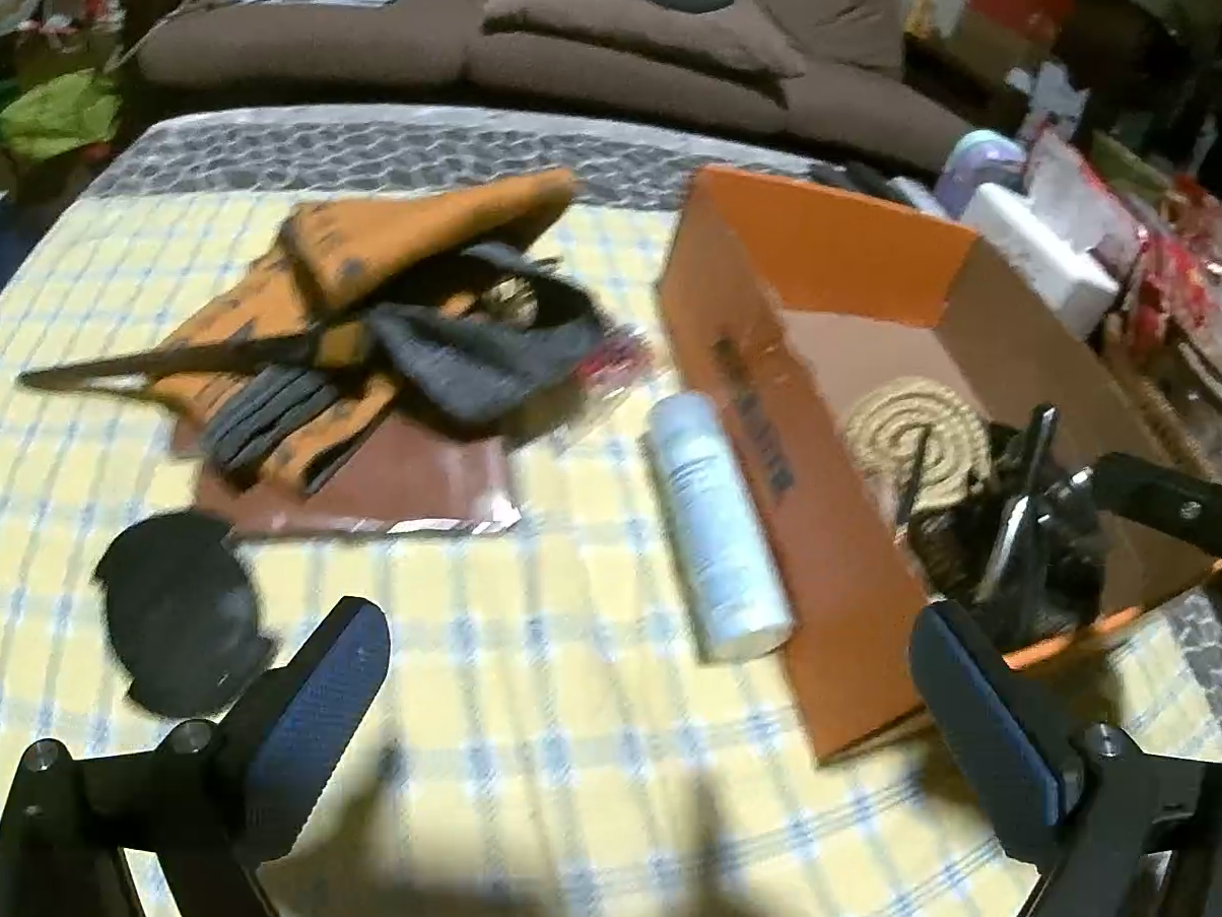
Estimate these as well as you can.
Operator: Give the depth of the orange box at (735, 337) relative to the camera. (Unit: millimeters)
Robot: That's 279 mm.
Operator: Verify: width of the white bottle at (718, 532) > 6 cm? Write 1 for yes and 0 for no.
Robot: 0
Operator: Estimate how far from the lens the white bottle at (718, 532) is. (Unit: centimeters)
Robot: That's 24.1 cm.
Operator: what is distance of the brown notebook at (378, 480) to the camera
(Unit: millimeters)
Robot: It's about 236 mm away.
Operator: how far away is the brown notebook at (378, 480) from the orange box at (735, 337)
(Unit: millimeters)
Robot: approx 166 mm
